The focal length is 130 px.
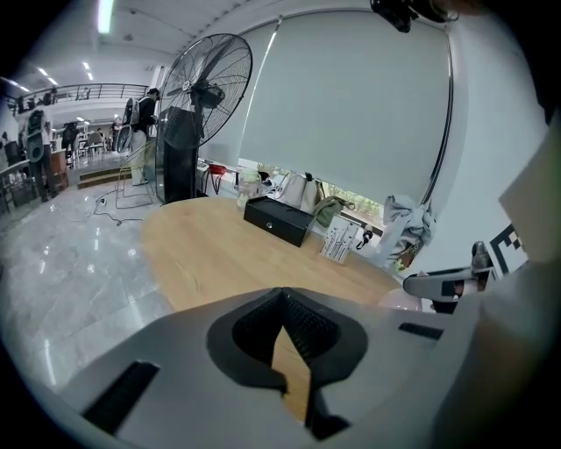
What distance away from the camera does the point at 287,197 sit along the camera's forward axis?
3.182 feet

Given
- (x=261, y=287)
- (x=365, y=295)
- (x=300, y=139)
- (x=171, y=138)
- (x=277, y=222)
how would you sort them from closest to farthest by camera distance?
(x=261, y=287) < (x=365, y=295) < (x=277, y=222) < (x=171, y=138) < (x=300, y=139)

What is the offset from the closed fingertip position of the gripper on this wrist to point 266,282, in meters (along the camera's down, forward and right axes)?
(0.076, 0.168, -0.040)

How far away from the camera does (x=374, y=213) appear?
3.300ft

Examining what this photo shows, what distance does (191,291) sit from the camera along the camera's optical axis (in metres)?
0.208

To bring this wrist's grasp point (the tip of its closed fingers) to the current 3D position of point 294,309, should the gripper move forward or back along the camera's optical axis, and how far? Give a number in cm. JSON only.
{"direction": "back", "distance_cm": 2.4}

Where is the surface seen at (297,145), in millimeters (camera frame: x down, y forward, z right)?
(-669, 1008, 144)

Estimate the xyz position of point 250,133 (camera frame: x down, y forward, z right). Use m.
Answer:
(-0.931, 1.178, -0.308)

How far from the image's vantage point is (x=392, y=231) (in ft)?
1.965

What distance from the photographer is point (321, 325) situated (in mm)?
65

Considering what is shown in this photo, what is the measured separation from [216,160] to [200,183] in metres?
0.378

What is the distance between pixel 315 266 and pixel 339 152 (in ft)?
2.995

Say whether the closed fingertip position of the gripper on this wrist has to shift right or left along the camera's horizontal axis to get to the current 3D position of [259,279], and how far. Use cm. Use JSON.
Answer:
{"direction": "left", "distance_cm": 5.4}

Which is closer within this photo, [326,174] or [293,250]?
[293,250]

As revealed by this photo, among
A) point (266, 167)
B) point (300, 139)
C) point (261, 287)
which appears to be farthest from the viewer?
point (266, 167)

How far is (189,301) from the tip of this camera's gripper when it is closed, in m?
0.207

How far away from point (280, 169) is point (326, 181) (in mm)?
435

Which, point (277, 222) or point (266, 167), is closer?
point (277, 222)

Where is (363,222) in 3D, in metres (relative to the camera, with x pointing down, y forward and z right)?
(-0.020, 0.995, 0.689)

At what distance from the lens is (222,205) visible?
565mm

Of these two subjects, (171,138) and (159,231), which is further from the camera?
(171,138)

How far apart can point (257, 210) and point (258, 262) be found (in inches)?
7.92

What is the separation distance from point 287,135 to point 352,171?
0.621m

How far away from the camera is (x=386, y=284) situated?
0.346m

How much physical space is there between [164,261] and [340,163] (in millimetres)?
1128

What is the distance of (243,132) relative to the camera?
1.215m

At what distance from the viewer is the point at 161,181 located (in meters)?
1.110
